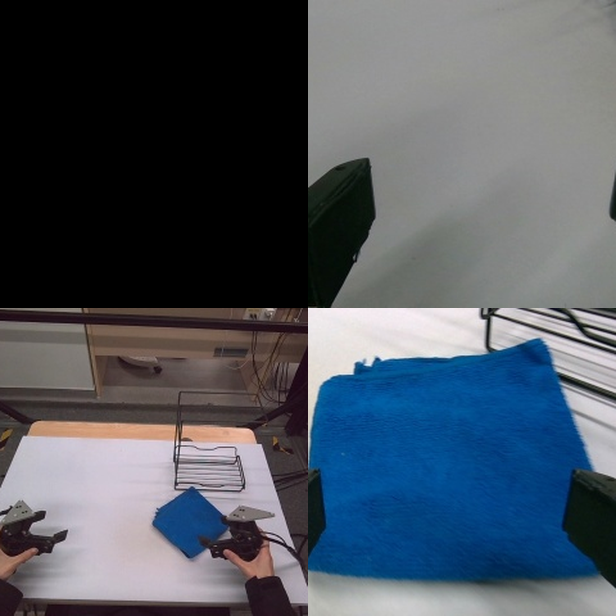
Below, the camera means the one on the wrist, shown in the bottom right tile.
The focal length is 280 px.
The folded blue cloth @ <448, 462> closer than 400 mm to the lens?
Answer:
Yes.
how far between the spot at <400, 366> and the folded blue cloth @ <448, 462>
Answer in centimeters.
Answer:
9.1 cm
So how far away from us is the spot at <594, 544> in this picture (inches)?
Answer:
Estimated at 3.5 in.
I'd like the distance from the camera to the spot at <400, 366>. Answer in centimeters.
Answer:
Maybe 20.4 cm.
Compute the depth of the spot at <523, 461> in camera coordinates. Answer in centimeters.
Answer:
About 16.4 cm from the camera.
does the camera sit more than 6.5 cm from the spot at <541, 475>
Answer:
Yes.
